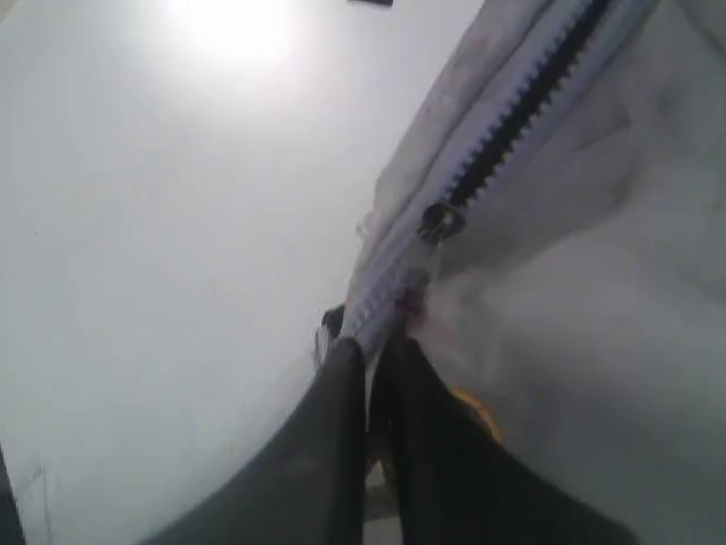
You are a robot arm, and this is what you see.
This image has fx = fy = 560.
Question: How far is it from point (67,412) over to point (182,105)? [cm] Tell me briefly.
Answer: distance from point (67,412) to point (182,105) is roughly 27 centimetres

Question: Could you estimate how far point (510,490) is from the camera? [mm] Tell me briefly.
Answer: The estimated depth of point (510,490) from the camera is 67 millimetres.

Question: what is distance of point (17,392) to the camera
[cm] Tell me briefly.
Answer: From the viewpoint of this photo, point (17,392) is 48 centimetres away.

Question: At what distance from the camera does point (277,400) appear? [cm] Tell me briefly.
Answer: From the lens, point (277,400) is about 34 centimetres away.

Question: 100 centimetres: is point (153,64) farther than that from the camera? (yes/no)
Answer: No.

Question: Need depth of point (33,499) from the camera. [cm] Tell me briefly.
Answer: Measured from the camera, point (33,499) is 43 centimetres away.

